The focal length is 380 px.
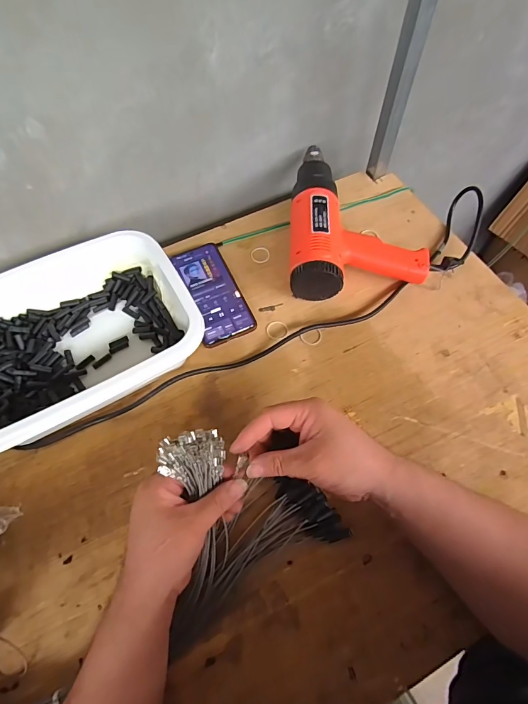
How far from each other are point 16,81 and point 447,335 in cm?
59.1

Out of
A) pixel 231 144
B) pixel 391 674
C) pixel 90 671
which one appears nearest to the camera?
pixel 90 671

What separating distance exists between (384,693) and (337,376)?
31.2 centimetres

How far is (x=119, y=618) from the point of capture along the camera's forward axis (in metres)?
0.313

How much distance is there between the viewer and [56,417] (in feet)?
1.332

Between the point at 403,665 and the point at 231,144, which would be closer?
the point at 403,665

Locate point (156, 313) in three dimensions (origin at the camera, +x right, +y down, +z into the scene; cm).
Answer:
(-14.5, -5.1, 51.8)

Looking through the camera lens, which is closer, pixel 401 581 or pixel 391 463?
pixel 391 463

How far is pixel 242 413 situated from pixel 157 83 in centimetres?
42.9

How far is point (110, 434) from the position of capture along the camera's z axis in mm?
469

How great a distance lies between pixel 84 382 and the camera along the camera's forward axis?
1.557 feet

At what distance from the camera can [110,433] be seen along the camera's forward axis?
470mm

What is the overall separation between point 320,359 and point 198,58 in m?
0.409

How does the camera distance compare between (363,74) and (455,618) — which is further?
(363,74)

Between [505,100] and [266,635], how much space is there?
1091mm

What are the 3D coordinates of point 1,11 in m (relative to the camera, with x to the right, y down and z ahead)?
(-0.256, -0.333, 0.374)

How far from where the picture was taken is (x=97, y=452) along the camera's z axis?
46.0 centimetres

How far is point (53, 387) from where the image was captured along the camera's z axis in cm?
46.8

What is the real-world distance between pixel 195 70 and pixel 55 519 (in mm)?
566

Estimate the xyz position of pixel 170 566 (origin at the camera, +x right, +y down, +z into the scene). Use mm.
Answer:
(-79, 181, 325)

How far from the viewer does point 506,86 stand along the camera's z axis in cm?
80.3

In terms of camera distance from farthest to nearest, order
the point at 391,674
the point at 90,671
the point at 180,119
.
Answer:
the point at 180,119 → the point at 391,674 → the point at 90,671

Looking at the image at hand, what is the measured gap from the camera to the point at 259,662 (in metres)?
0.361
